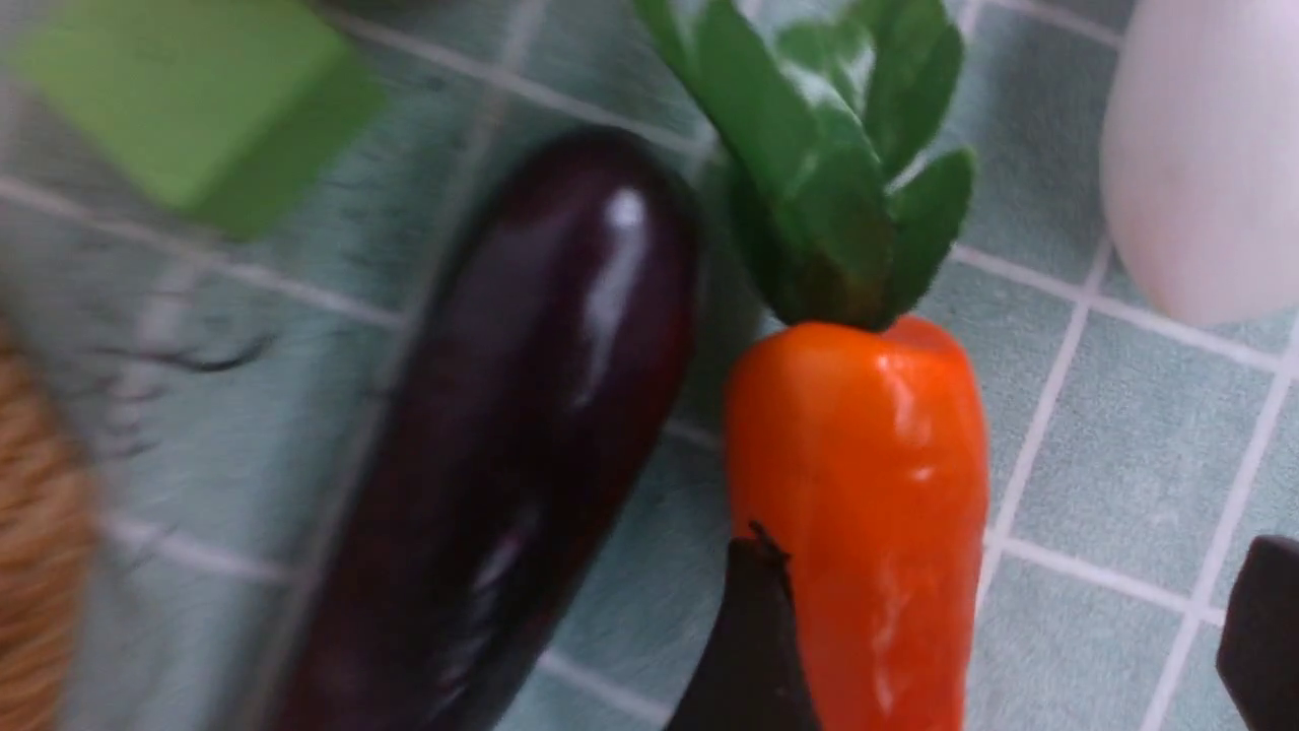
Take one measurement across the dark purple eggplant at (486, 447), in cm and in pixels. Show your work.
True span ~ 3.9 cm
Edges: (388, 408), (624, 502)
Span in pixels = sqrt((624 - 388)**2 + (502 - 408)**2) = 254 px
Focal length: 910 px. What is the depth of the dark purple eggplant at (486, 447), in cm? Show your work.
Distance from the camera = focal length * true span / span in pixels = 910 * 3.9 / 254 = 14.0 cm
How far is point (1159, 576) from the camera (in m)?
0.17
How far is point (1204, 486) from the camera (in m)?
0.17
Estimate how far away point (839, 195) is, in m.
0.13
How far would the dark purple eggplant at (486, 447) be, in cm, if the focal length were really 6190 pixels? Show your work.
Distance from the camera = focal length * true span / span in pixels = 6190 * 3.9 / 254 = 95.0 cm
